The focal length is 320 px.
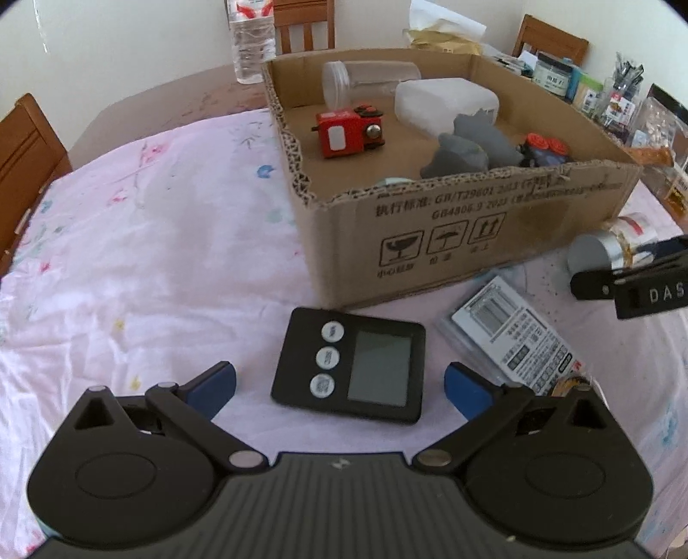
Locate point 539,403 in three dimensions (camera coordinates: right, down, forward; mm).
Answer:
(60, 34, 78)

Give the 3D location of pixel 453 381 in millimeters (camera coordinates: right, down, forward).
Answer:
(48, 39, 126)

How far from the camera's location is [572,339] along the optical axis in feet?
0.51

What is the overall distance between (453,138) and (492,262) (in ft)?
0.26

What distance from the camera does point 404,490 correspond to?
50 mm

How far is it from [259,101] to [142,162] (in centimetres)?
16.6

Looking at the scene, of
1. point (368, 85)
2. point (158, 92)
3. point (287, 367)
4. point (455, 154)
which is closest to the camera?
point (287, 367)

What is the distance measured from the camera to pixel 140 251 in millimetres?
193

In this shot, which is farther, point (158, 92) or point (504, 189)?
point (158, 92)

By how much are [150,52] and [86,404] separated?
4.281 feet

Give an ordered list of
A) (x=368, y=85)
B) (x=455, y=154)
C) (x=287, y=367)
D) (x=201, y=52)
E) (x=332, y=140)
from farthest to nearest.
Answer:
(x=201, y=52) → (x=368, y=85) → (x=332, y=140) → (x=455, y=154) → (x=287, y=367)

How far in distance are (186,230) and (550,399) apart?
0.742 feet

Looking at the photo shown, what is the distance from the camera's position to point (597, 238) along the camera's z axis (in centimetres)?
14.9

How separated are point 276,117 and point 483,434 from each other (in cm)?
17.6

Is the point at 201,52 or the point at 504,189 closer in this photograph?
the point at 504,189

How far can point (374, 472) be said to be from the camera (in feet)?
0.18

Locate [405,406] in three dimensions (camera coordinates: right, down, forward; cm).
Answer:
(2.9, 5.2, 13.4)

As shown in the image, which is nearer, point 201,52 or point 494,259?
point 494,259

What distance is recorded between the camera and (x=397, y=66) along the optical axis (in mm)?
255

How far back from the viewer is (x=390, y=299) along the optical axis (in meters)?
0.17

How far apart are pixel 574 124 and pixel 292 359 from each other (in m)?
0.29

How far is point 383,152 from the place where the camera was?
0.23 m

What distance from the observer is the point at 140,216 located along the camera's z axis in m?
0.22
